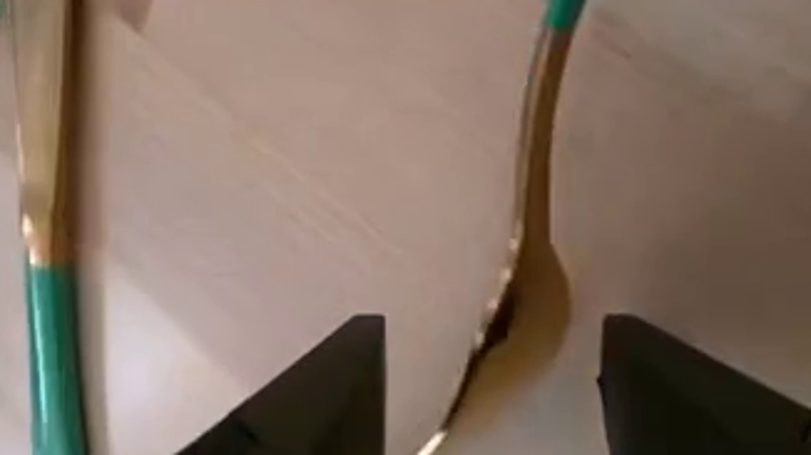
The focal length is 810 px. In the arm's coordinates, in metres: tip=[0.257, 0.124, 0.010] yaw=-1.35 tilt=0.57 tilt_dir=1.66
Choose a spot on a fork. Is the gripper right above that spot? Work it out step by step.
Fork: at (526, 227)
Spot straight below the gripper: (548, 310)
Error right in the picture ≈ -0.003 m
Error up in the picture ≈ 0.012 m
Picture right, in the arm's axes = (cos(yaw), sin(yaw)) = (cos(-1.35), sin(-1.35)) = (0.219, -0.976)
Picture up, in the arm's axes = (-sin(yaw), cos(yaw)) = (0.976, 0.219)
Move = error right · picture right + error up · picture up = -0.003 · (0.219, -0.976) + 0.012 · (0.976, 0.219) = (0.011, 0.006) m
Target = tip + move = (0.257, 0.124) + (0.011, 0.006) = (0.268, 0.130) m
Distance to move = √(0.011² + 0.006²) = 0.013 m
Lined up (within 0.02 m)? 0.013 < 0.02, so yes
